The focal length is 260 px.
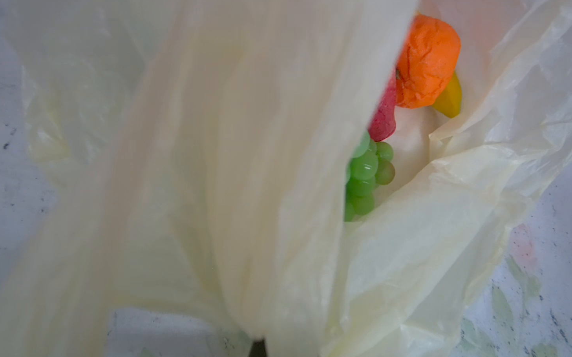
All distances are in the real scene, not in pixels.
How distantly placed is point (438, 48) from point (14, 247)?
25.7cm

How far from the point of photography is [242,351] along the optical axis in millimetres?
158

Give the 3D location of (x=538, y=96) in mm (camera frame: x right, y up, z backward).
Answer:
(176, 54, -181)

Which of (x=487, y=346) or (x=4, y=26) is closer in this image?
(x=4, y=26)

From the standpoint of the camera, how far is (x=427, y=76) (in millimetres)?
176

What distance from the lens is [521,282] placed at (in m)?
0.27

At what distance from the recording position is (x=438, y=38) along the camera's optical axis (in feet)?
0.54

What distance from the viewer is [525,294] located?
266mm

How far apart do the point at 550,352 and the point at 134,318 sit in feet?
1.17

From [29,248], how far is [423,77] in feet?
0.79

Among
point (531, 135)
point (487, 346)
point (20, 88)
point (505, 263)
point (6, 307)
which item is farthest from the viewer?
point (505, 263)

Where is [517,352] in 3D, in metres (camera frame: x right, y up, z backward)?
(0.201, -0.141, -0.245)

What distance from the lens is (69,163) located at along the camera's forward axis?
132mm

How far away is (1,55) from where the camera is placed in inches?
5.41

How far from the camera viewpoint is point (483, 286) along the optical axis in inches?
8.62

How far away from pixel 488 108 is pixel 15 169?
11.46 inches

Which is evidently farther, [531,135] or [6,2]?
[531,135]

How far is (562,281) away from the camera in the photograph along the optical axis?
295 mm

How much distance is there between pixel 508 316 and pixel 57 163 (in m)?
0.36

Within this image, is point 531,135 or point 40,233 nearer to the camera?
point 40,233

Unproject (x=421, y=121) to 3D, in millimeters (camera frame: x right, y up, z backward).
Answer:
(117, 47, -226)

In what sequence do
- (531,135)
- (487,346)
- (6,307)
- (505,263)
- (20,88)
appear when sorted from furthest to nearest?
(505,263) > (487,346) > (531,135) > (20,88) > (6,307)

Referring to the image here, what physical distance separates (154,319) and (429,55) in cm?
22.0
